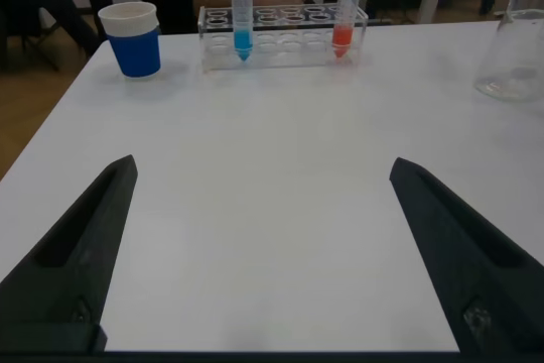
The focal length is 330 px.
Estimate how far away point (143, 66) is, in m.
0.463
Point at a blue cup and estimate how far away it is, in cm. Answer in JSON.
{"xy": [128, 18], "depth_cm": 40.6}
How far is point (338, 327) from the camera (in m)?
0.214
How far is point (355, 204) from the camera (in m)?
0.291
